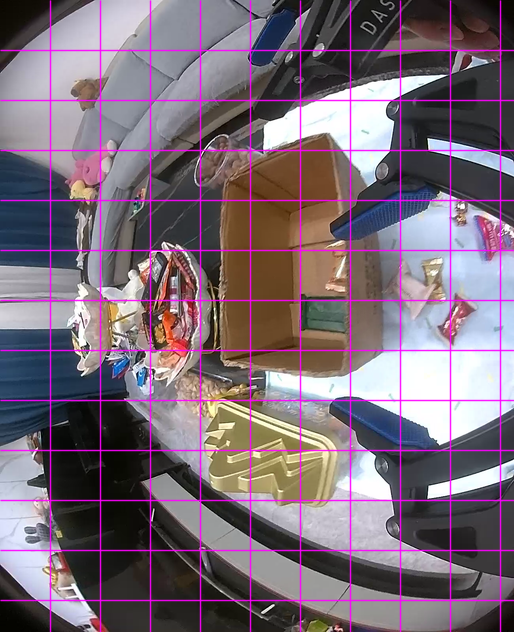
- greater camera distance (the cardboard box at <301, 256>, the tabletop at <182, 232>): the tabletop
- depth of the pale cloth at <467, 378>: 0.224 m
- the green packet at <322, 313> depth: 0.332 m
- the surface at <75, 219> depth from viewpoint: 1.722 m
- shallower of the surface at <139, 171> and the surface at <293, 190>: the surface at <293, 190>
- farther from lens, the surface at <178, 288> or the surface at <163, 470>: the surface at <163, 470>
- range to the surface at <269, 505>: 0.975 m
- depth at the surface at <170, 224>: 0.664 m
